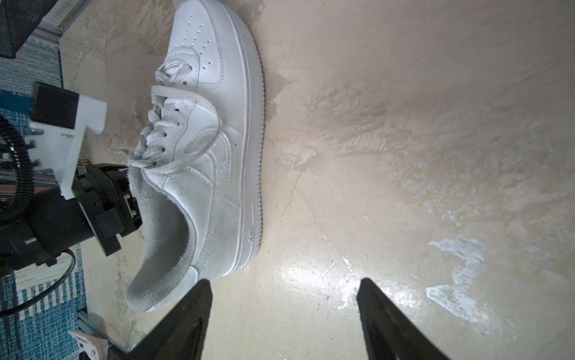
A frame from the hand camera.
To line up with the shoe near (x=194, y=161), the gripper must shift left.
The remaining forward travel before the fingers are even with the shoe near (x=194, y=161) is 9.7 centimetres.
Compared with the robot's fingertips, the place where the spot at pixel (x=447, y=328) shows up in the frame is lower.
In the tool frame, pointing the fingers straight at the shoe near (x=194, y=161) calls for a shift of 7.3 centimetres to the left and 2.2 centimetres up.
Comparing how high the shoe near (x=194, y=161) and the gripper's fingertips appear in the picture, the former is higher.
